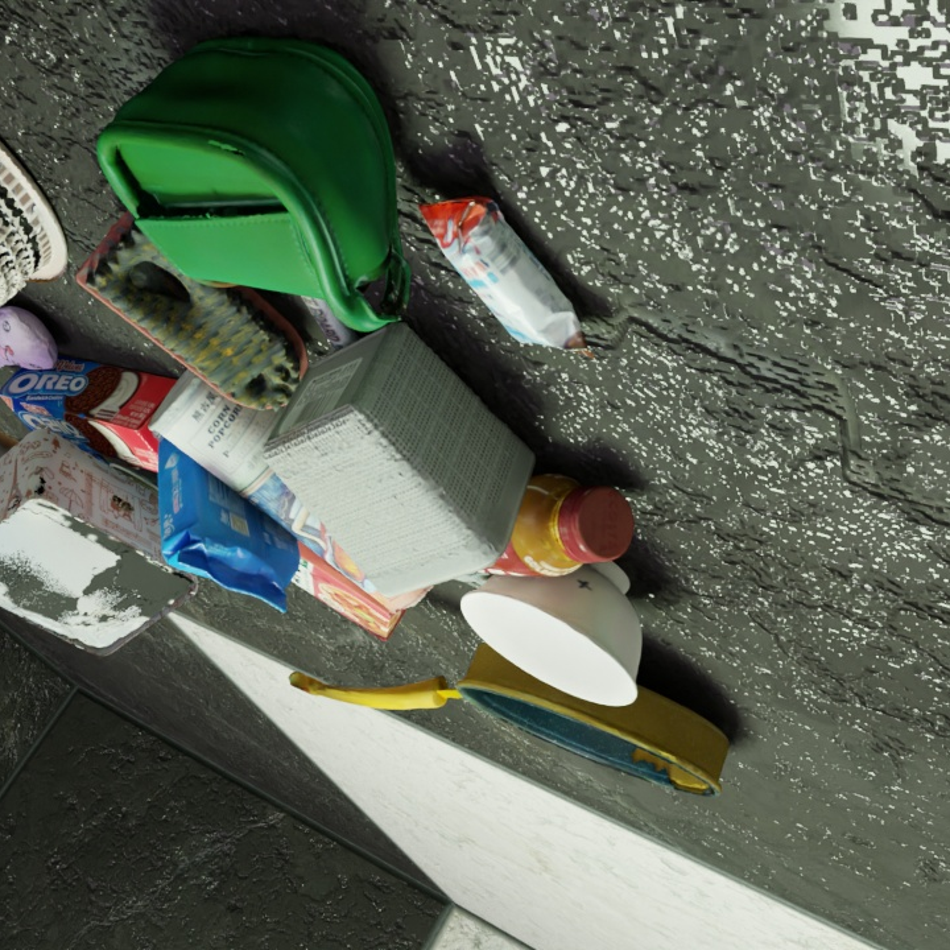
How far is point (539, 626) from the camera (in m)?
0.713
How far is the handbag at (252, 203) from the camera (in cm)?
52.9
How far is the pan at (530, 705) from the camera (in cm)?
92.6
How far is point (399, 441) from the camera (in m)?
0.607
